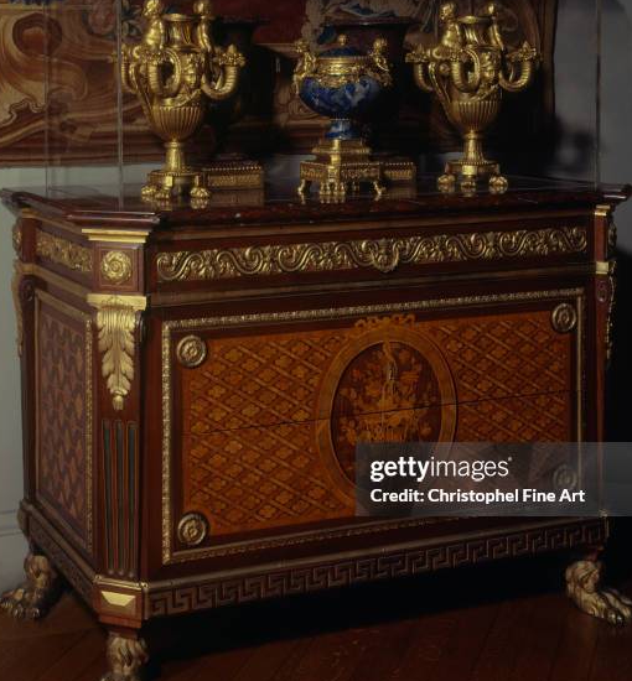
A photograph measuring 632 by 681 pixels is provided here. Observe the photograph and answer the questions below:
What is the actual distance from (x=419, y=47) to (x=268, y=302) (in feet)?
3.05

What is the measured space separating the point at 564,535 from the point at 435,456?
48cm

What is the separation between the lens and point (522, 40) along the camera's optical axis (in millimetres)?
4074

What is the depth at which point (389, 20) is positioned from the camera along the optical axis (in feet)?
12.9

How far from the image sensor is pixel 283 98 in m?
4.08

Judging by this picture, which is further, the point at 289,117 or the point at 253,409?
the point at 289,117

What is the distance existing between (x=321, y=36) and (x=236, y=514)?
1452mm

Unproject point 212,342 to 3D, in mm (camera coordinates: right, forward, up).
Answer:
(-241, 3353, -4)

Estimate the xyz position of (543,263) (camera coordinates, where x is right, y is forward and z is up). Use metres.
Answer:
(0.59, 3.72, 0.20)

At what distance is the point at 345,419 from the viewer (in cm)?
355

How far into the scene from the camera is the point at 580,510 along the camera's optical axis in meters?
3.90

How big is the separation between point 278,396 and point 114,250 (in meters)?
0.54

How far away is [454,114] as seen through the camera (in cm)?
387

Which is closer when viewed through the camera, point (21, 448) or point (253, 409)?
point (253, 409)

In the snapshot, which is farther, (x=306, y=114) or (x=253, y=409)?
(x=306, y=114)

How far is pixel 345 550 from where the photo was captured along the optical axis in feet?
11.8

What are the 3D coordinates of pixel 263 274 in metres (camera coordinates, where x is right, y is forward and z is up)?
(-0.12, 3.37, 0.15)

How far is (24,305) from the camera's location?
12.6 ft

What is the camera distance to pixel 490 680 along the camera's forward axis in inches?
139

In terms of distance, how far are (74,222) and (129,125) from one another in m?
0.44

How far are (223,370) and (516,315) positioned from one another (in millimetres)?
817
